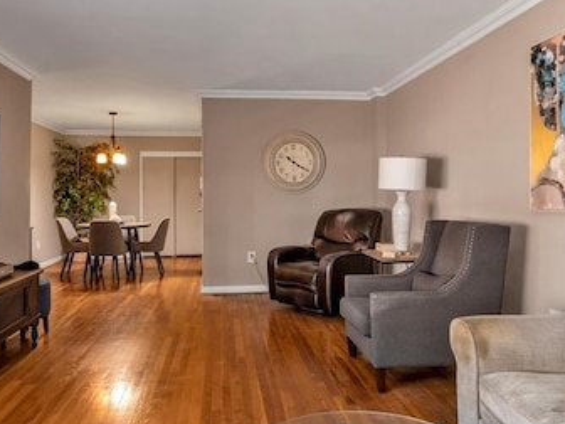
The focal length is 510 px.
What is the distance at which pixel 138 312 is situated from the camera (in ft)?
16.1

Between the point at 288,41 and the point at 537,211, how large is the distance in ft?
6.90

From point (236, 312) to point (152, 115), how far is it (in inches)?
136

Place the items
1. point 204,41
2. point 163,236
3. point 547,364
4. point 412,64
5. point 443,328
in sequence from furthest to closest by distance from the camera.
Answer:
1. point 163,236
2. point 412,64
3. point 204,41
4. point 443,328
5. point 547,364

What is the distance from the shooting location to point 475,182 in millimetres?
3754

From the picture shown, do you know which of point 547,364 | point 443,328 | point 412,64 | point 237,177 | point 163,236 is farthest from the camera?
point 163,236

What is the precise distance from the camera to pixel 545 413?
1.59m

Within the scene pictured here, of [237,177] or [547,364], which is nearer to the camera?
[547,364]

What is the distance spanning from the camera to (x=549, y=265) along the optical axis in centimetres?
293

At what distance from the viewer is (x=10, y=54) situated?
4007 mm

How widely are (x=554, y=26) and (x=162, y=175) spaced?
22.9 ft

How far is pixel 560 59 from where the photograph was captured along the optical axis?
2738 millimetres

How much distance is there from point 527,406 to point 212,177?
173 inches

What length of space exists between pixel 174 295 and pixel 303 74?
278 centimetres

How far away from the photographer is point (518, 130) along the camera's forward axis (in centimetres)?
317

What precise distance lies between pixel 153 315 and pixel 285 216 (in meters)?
1.85

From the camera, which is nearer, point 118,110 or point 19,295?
point 19,295

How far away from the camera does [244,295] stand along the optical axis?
18.5 feet

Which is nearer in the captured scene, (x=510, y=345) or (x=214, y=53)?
(x=510, y=345)

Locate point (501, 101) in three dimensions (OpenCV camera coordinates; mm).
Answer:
(1432, -721, 3367)

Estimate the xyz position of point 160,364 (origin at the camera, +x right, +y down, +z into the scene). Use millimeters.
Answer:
(-820, 1018, 3400)

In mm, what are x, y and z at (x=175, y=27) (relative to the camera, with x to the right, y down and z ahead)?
(-738, -1266, 3479)

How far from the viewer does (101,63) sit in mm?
4369
